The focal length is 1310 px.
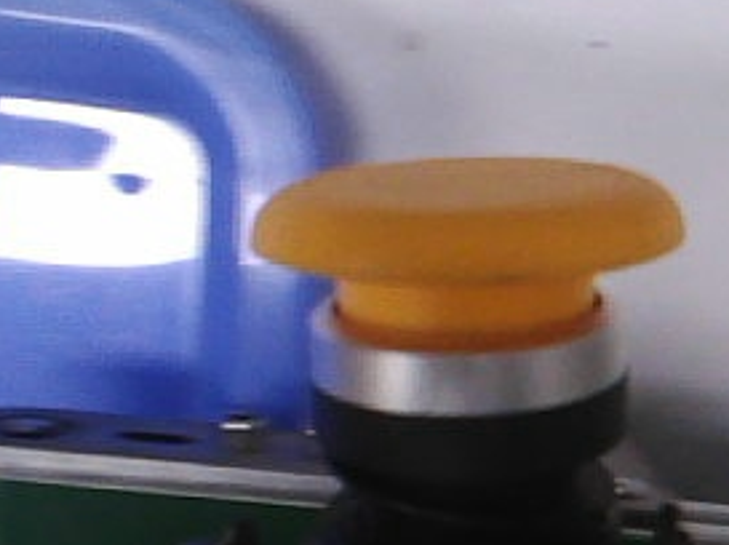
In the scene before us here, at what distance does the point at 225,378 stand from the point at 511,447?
5.49 inches

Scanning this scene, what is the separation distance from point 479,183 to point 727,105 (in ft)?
0.49

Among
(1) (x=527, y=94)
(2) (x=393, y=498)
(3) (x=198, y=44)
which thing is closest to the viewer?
(2) (x=393, y=498)

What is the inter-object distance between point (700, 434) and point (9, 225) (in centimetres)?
14.4

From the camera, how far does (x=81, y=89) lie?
25.5 cm

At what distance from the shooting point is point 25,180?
261 millimetres

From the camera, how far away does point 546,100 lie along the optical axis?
258 millimetres

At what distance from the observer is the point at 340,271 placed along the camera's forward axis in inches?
4.49

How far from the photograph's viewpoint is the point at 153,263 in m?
0.26

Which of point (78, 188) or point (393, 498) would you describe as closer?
point (393, 498)

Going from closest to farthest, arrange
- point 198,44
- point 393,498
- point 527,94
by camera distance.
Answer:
point 393,498
point 198,44
point 527,94

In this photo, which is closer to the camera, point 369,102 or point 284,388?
point 284,388

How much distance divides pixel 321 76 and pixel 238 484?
9.4 centimetres

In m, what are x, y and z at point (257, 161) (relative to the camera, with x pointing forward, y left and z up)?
(0.231, 0.018, 0.019)

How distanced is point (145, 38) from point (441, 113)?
60 millimetres

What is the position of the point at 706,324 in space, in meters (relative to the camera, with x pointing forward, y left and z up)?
(0.260, -0.069, -0.010)

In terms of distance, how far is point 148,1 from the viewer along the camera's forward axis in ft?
0.76

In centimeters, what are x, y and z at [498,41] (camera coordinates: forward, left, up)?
(25.7, -2.6, 4.5)

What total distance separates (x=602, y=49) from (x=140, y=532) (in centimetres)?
12.9

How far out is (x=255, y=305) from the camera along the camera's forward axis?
0.24 meters

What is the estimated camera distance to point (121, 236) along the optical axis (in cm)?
26.0

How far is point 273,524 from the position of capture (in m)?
0.20

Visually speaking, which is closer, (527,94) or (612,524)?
(612,524)
